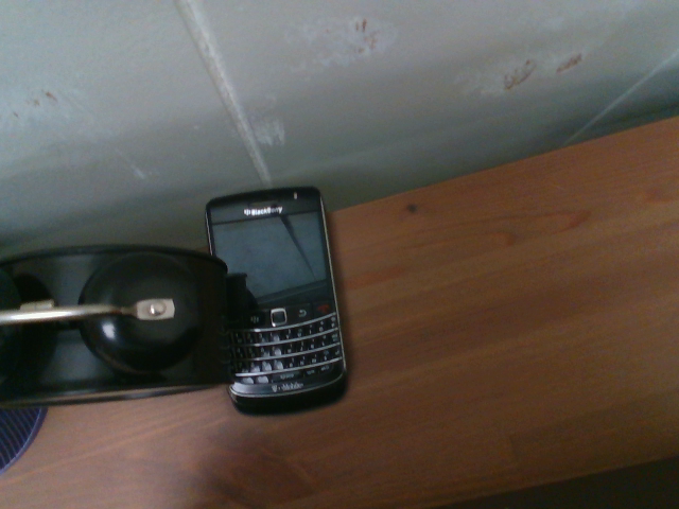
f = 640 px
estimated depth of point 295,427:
31 cm.
